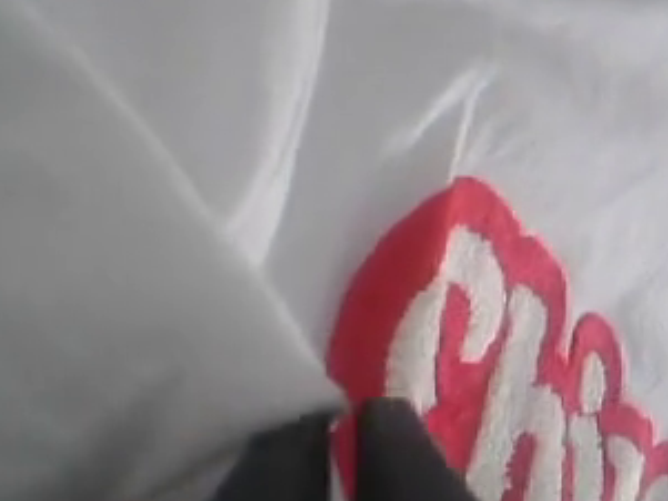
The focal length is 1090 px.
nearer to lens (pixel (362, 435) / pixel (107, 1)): pixel (362, 435)
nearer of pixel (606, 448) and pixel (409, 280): pixel (409, 280)
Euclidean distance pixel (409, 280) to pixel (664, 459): 0.195 metres
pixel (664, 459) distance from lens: 0.365 metres
